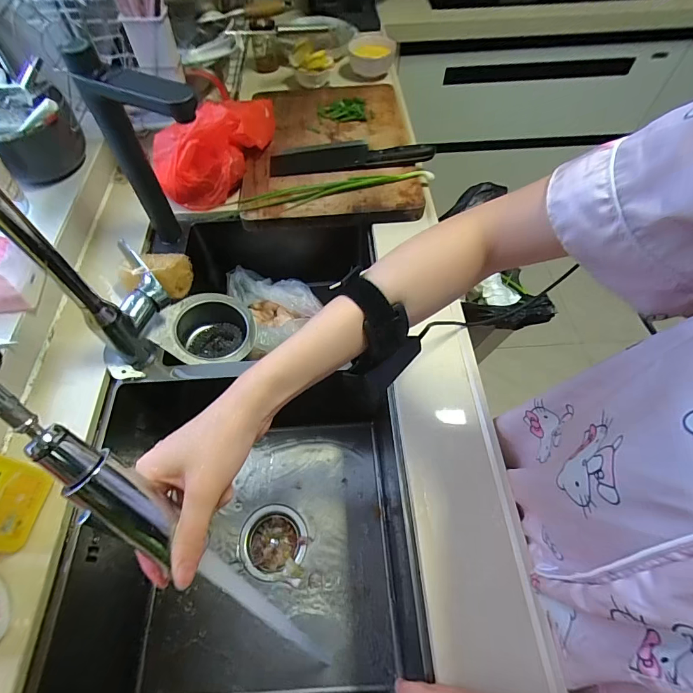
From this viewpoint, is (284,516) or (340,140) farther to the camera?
(340,140)

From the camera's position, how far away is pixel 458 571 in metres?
0.402

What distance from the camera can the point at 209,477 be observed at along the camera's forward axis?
0.786 ft

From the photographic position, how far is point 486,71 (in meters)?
1.285

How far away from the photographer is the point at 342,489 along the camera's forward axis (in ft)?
2.142

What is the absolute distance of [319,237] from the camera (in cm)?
82.8

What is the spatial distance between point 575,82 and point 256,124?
128.9cm

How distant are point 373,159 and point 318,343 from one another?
1.752 ft

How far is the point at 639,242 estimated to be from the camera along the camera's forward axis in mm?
230

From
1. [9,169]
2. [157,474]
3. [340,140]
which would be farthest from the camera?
[340,140]

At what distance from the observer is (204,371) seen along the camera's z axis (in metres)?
0.533

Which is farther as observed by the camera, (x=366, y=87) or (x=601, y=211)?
(x=366, y=87)

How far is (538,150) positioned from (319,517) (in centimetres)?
162.7

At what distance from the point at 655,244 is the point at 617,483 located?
0.468ft

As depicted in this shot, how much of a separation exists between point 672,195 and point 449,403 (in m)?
0.324

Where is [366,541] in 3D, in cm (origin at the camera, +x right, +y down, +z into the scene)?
(2.9, 30.7, 60.9)

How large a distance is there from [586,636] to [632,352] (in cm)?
20.9

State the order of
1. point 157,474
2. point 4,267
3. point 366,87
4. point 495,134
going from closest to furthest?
point 157,474, point 4,267, point 366,87, point 495,134

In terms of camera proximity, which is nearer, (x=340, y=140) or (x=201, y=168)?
(x=201, y=168)

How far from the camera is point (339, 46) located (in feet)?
3.013

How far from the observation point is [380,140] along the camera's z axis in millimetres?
746

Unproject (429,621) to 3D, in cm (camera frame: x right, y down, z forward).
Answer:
(8.0, 26.8, 37.9)

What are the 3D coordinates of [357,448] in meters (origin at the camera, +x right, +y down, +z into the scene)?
(0.018, 0.181, 0.686)
